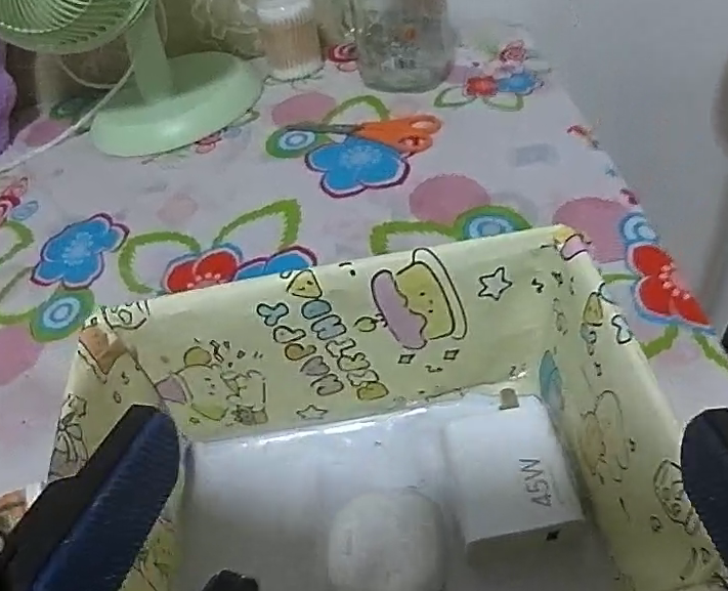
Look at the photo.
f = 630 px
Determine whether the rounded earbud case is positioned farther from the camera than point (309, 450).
No.
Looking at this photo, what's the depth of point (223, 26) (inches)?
I'd say 24 in.
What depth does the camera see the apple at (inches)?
I can't find the apple in this picture.
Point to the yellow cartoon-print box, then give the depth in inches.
(393, 345), 10 in
